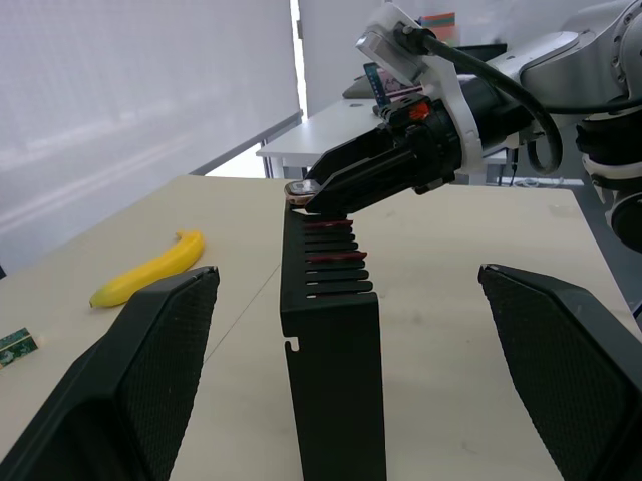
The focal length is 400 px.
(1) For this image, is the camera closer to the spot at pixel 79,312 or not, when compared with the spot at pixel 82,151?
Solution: yes
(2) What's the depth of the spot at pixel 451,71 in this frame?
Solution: 8.7 inches
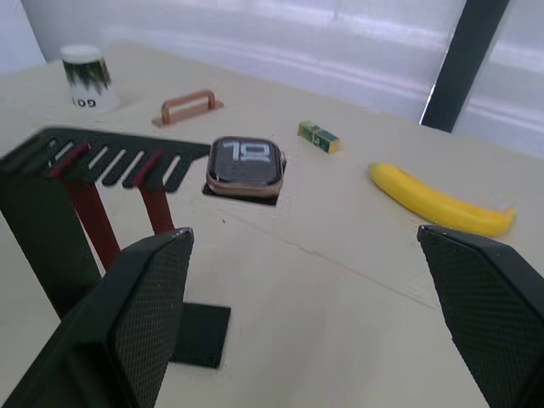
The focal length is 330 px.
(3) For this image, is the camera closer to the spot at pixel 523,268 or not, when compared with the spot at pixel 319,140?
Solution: yes
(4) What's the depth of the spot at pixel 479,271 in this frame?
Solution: 2.9 inches
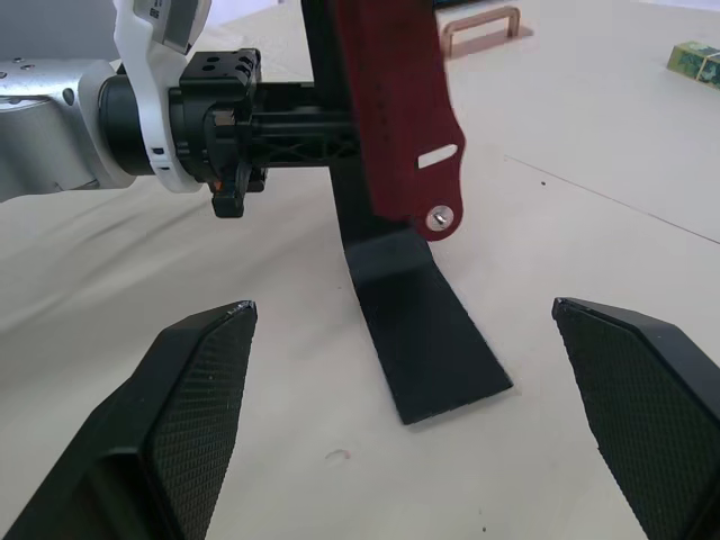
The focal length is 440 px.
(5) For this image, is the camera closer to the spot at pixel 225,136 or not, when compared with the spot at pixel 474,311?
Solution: yes
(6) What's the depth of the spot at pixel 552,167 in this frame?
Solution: 12.5 inches
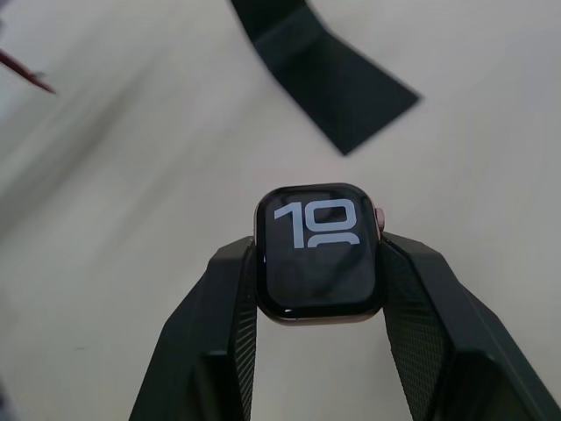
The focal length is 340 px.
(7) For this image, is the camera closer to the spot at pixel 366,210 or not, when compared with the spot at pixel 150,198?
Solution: yes
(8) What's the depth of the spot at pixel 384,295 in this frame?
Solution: 3.4 inches
